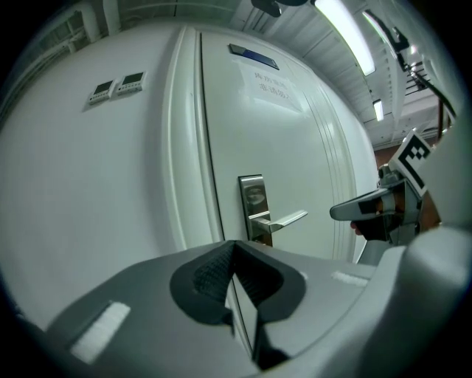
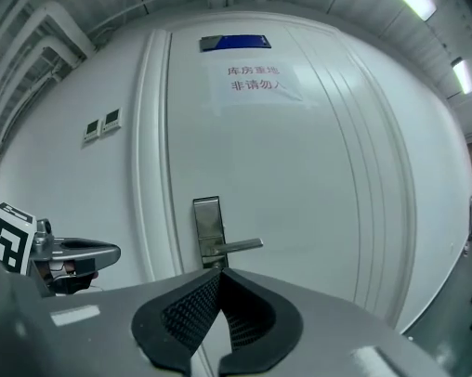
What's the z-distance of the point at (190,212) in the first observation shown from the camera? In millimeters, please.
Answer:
Approximately 218 millimeters.
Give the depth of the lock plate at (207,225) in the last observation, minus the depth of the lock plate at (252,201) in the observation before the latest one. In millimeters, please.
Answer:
68 millimeters.
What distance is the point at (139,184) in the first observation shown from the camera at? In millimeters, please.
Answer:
Approximately 189 millimeters.
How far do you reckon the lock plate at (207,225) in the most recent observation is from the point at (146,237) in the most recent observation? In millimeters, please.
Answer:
Approximately 177 millimeters.
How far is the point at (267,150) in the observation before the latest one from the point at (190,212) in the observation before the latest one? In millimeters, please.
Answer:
Approximately 260 millimeters.
